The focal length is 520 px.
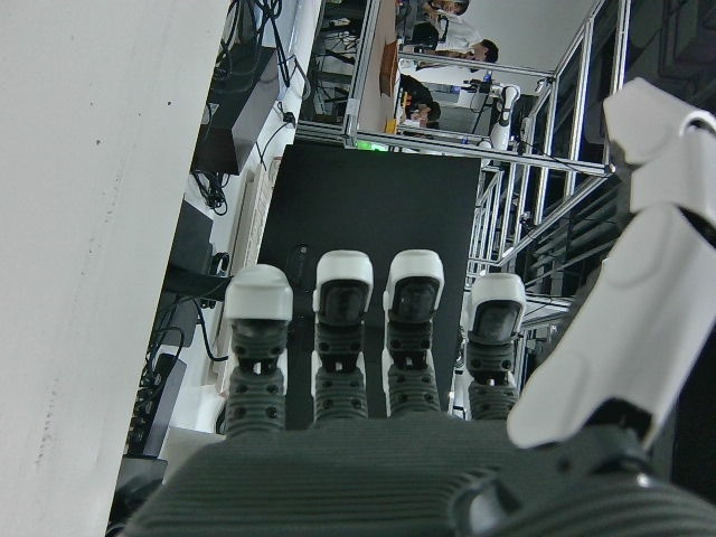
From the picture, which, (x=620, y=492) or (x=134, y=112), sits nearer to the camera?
(x=620, y=492)

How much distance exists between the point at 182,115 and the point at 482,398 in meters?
0.444

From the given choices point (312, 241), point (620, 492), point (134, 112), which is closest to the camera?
point (620, 492)

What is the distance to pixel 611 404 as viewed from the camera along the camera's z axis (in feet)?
0.328

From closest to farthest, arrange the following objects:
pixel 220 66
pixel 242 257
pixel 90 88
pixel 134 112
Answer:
1. pixel 90 88
2. pixel 134 112
3. pixel 220 66
4. pixel 242 257

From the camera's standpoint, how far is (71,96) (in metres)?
0.360

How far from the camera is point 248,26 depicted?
79.9cm

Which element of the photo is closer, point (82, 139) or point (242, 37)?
point (82, 139)

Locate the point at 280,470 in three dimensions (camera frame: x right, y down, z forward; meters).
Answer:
(-0.016, 0.040, 0.105)

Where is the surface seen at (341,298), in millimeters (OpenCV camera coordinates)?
(-6, 9, 189)

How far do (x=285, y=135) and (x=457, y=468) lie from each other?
3.599 ft

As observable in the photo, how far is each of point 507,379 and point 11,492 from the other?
0.357 m

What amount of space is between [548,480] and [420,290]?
10.6cm

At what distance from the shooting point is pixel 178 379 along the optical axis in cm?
76.3

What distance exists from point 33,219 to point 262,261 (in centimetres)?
44.6

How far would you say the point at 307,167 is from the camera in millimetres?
806

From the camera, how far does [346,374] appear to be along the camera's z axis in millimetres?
197

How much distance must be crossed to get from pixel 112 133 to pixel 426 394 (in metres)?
0.346

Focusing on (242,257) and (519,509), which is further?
(242,257)

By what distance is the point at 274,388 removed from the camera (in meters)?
0.185

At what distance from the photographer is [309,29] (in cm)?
120.8

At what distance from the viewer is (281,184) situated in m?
0.806

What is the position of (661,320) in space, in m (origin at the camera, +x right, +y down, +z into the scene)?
(0.058, 0.009, 0.100)
